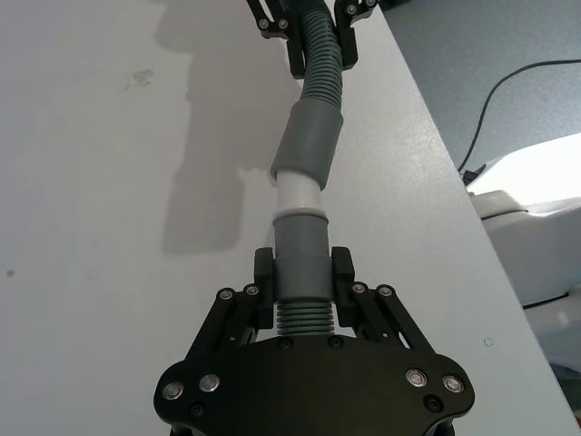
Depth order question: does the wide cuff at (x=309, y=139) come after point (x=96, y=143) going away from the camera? No.
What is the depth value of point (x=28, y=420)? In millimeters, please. Somewhere near 172 mm.
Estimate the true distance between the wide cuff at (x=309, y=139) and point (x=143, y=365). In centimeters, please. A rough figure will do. Estimated: 14 cm.
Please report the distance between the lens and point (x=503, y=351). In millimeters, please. It's 178 mm away.
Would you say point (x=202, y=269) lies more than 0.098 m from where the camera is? Yes.
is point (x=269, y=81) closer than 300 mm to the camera Yes.
